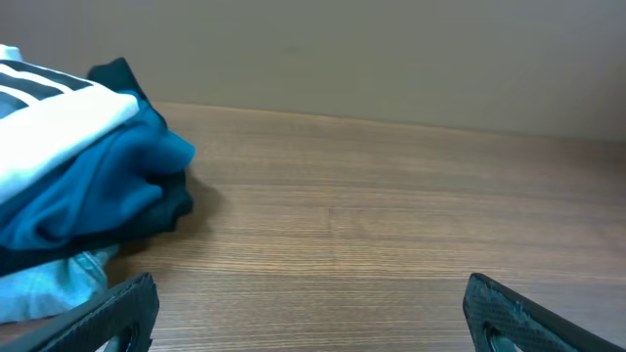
Find the depth of the spot at pixel (487, 216).
16.5 in
Not the pixel distance, the real one: how far is the spot at pixel (31, 252) from the spot at pixel (118, 154)?
3.5 in
Which is closer to where the photo was taken from, the spot at pixel (274, 293) or the spot at pixel (251, 190)?
the spot at pixel (274, 293)
Can you tell if the spot at pixel (544, 116) is closer to the camera than the spot at pixel (31, 252)?
nope
